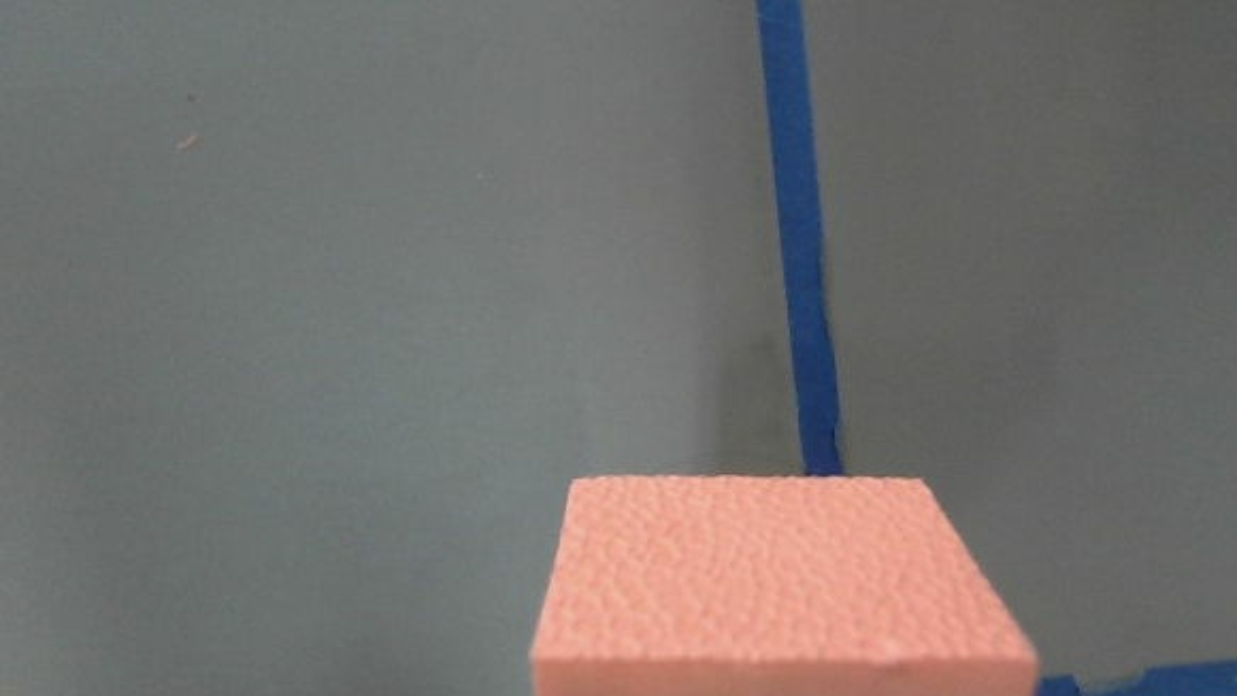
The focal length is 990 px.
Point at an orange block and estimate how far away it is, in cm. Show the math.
Location: (788, 673)
Edges: (535, 681), (1035, 681)
Size in the image = 1035 − 535 = 500 px
Physical size ≈ 6.1 cm
Distance = focal length × physical size ÷ size in the image = 990 × 6.1 ÷ 500 = 12.1 cm
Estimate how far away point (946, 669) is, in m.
0.12
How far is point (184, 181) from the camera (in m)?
0.23
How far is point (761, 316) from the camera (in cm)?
22.8
